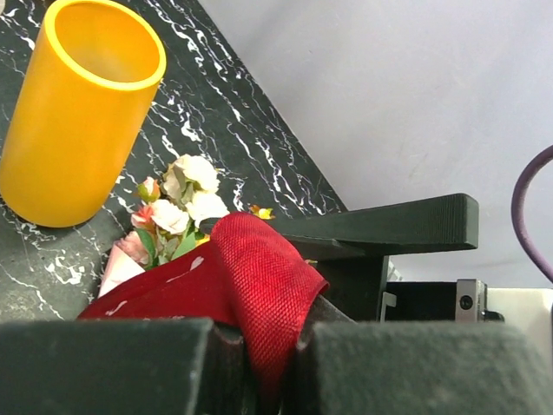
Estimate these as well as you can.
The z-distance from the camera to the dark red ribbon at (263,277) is 8.2 centimetres.
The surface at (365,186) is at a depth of 79.5 centimetres.
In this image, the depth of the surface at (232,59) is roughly 79.2 centimetres.
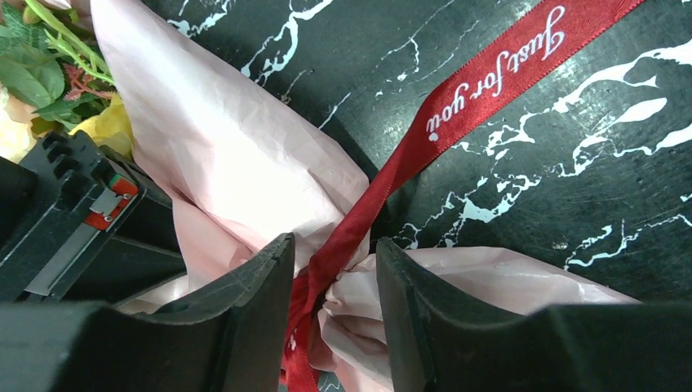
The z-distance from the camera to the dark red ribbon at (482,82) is 15.5 centimetres.
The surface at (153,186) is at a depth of 15.1 centimetres.
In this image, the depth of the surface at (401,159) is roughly 17.0 centimetres.
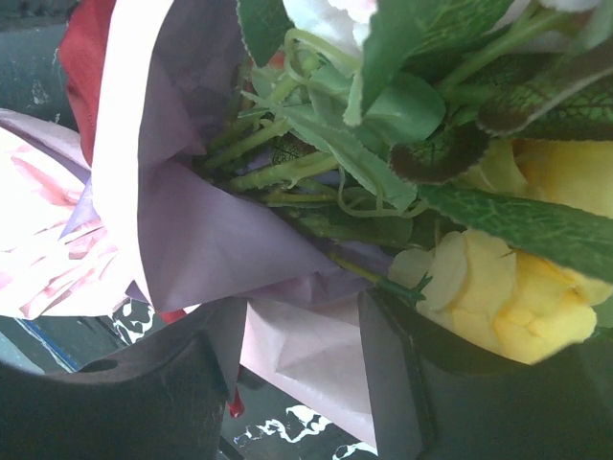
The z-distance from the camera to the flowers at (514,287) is 8.9 centimetres.
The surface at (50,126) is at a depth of 19.3 centimetres.
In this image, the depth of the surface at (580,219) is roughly 8.4 centimetres.
